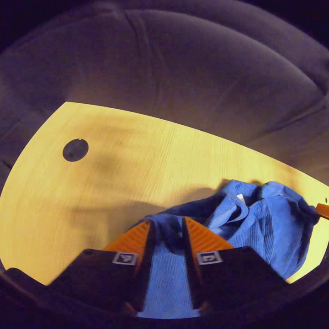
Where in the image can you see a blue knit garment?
(267, 224)

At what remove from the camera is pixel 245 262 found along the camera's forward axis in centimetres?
5.7

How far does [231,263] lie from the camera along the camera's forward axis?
0.192 ft

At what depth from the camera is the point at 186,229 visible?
0.117 m

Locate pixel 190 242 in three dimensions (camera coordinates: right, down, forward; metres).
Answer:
(0.019, 0.067, 0.095)

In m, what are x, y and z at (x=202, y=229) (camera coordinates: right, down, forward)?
(0.034, 0.065, 0.114)

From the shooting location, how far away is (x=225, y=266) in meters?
0.057

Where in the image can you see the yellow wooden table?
[79,197]

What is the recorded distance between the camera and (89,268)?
0.053 metres

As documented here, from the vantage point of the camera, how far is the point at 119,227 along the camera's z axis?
222 mm

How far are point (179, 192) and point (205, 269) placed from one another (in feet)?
0.682

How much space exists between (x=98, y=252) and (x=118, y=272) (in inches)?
1.00

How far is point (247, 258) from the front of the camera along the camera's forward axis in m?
0.060

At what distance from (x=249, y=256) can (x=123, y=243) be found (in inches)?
3.53

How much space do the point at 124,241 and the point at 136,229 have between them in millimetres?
22

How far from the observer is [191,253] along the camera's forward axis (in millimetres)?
80
